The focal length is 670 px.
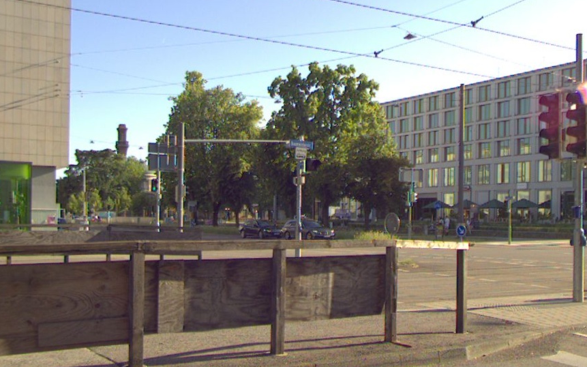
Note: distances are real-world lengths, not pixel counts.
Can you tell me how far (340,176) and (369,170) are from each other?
2686 mm

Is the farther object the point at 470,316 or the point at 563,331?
the point at 470,316

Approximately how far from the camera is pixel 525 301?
10622mm

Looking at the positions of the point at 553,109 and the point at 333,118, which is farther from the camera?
the point at 333,118

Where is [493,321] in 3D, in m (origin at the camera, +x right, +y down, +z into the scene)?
(2.58, 1.72, 8.68)

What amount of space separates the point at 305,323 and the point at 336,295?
1429mm

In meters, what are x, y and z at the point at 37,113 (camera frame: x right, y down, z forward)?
(-14.61, -3.80, 38.08)

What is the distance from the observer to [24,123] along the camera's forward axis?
37637mm

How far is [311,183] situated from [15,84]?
3474 centimetres

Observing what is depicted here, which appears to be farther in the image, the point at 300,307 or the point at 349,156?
the point at 349,156

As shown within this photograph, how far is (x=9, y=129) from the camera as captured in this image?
122 feet

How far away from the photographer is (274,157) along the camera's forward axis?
70370 mm

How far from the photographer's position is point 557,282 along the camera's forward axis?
48.4 ft

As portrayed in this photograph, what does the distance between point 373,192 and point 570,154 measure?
4895cm

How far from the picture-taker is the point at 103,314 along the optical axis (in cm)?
550

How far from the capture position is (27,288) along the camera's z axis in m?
5.25

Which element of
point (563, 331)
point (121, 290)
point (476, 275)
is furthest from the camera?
point (476, 275)

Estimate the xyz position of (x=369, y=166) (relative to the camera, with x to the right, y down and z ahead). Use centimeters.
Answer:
(689, -147, 6110)

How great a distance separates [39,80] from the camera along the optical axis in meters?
38.2

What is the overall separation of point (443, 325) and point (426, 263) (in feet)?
37.8

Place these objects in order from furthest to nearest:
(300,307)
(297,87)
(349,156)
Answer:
1. (297,87)
2. (349,156)
3. (300,307)

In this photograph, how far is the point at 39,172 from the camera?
38.4 meters

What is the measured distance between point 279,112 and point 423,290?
197ft
